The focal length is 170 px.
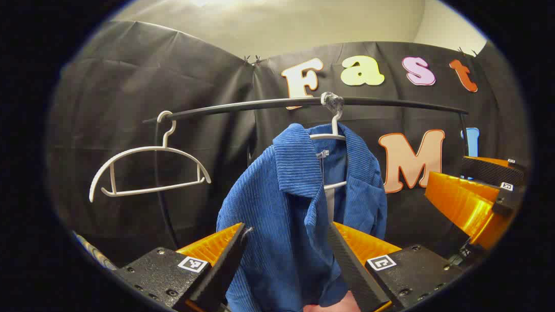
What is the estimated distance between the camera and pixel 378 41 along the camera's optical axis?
0.566 metres

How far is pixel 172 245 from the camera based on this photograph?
1.593ft

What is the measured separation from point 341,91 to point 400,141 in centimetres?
38.7

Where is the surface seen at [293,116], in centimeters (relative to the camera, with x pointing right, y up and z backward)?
(8.3, 23.5, -81.5)

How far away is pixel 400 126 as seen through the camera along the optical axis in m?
0.531

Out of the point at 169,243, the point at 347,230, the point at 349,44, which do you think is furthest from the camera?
the point at 349,44

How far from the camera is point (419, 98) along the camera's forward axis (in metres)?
0.488

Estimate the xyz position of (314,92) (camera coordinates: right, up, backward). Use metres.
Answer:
(0.185, 0.369, -0.760)

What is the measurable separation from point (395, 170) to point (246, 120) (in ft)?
2.712

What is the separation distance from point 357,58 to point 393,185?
2.440ft

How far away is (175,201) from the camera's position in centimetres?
55.8

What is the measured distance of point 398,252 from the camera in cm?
5.9

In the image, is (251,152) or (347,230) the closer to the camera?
(347,230)

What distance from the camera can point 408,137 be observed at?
50.8 centimetres

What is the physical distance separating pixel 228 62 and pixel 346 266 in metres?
1.103

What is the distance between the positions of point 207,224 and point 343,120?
845 millimetres

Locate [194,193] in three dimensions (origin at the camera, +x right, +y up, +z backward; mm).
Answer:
(-373, -192, -639)

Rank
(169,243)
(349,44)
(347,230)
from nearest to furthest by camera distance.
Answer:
1. (347,230)
2. (169,243)
3. (349,44)

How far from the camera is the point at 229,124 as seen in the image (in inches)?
32.62

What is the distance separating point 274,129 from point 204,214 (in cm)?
61.8

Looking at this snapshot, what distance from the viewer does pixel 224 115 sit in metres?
0.802
